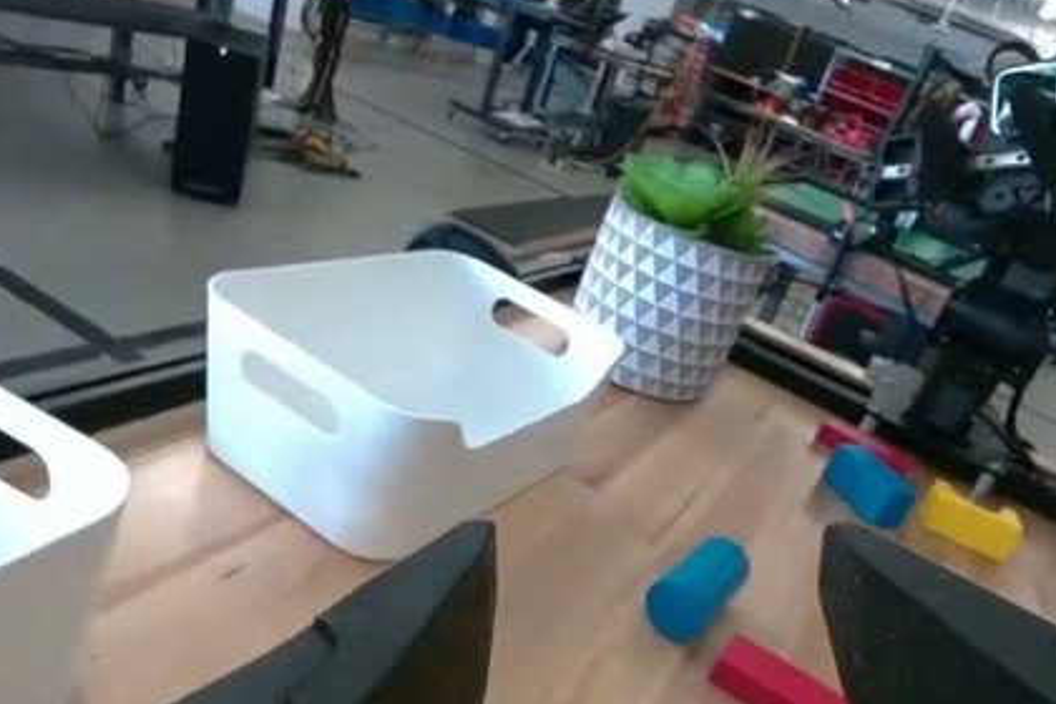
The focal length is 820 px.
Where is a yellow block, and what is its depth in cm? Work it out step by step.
Pixel: (981, 529)
Edge pixels: (924, 502), (1019, 541)
Size in the image = √((1019 − 924)² + (541 − 502)²) = 103 px
Actual size ≈ 7.0 cm
Depth = focal length × actual size / size in the image = 820 × 7.0 / 103 = 55.7 cm
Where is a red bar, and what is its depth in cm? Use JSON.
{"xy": [758, 677], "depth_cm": 35.9}
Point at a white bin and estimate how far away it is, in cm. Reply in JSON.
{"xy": [396, 413], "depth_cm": 31.8}
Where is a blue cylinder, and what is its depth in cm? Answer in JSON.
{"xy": [690, 592], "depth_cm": 37.7}
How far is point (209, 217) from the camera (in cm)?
302.8
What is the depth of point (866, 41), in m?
3.99
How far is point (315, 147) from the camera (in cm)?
394.6
